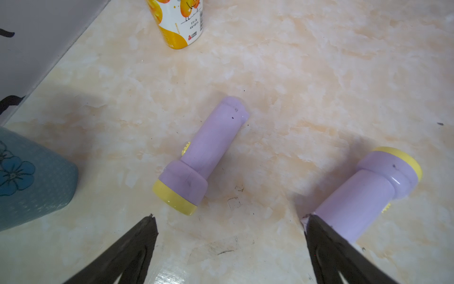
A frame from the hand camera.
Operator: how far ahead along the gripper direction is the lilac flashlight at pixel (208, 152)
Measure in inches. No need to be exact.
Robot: 3
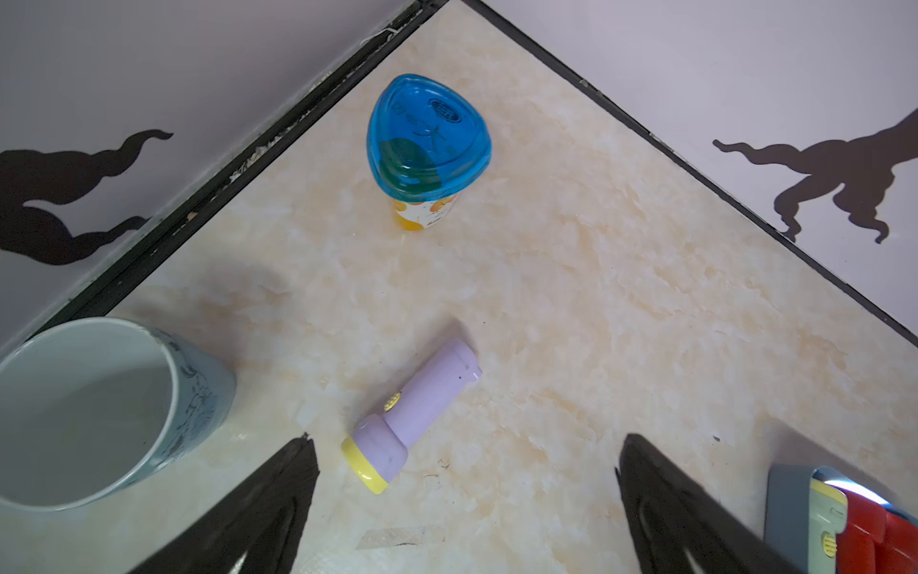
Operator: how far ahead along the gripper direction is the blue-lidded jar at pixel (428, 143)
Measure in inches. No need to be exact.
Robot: 7
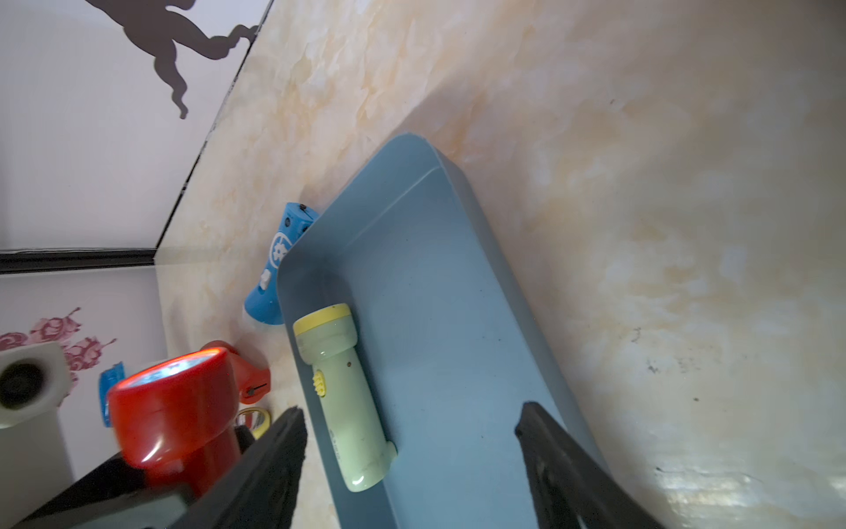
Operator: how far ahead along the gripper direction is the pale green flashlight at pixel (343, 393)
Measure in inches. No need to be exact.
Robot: 4
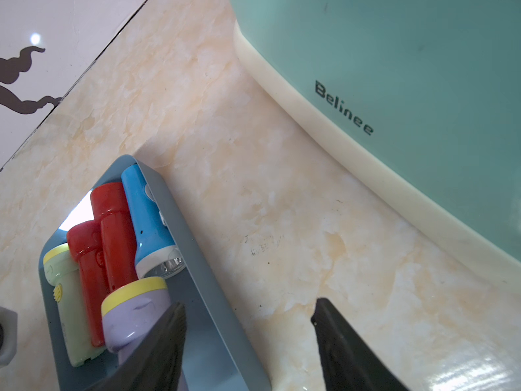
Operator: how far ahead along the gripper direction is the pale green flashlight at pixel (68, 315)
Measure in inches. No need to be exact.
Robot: 4
